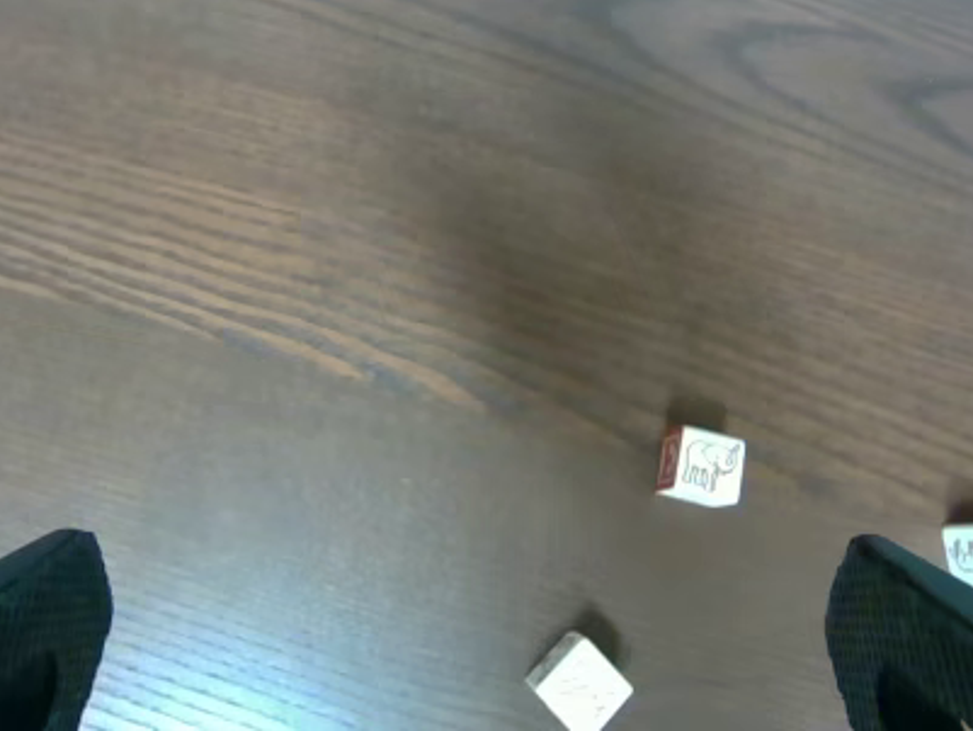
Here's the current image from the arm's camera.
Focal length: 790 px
how far is the block at column 702, row 455 off the gripper centerline, left or right in cm? Answer: 11.1 centimetres to the right
Advance the TCP 28 centimetres along its approach direction: would it remain short of the cube at column 966, row 540? Answer: no
Is the cube at column 966, row 540 right of the gripper or left of it? Answer: right
Along the approach direction, how far must the gripper still advance to reach the block at column 702, row 455 in cm? Answer: around 22.3 centimetres
